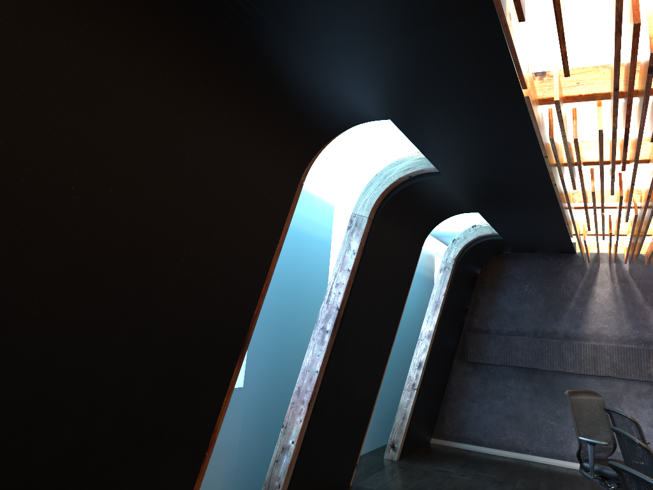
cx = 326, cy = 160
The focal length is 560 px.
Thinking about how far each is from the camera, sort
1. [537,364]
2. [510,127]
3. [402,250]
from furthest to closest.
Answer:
[537,364]
[402,250]
[510,127]

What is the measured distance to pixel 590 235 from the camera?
7332 mm

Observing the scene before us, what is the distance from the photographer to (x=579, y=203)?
5.91m

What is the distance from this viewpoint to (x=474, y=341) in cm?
906

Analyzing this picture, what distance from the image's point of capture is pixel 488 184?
5.11 meters

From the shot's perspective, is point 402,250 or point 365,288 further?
point 402,250

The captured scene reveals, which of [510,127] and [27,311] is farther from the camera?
[510,127]

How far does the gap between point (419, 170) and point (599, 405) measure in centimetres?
351

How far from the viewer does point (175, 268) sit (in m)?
3.03

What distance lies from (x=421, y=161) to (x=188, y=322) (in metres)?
2.63

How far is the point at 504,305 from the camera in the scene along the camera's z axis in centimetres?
903

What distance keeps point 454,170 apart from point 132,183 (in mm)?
2920

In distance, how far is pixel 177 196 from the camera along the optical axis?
2.92 metres

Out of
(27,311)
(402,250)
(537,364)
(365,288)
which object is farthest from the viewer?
(537,364)

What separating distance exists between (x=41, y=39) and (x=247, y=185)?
155cm

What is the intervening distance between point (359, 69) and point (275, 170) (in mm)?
946

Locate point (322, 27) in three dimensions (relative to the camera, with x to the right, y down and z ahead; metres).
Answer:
(-0.02, -0.64, 2.67)

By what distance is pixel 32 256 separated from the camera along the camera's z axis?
228 centimetres

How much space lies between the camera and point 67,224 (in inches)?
94.3

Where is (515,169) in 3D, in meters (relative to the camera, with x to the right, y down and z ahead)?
(1.55, 0.07, 4.60)

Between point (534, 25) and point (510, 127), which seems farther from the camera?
point (510, 127)

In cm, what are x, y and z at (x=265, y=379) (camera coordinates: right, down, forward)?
(-61, 218, 560)

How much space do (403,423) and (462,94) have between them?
5890 mm
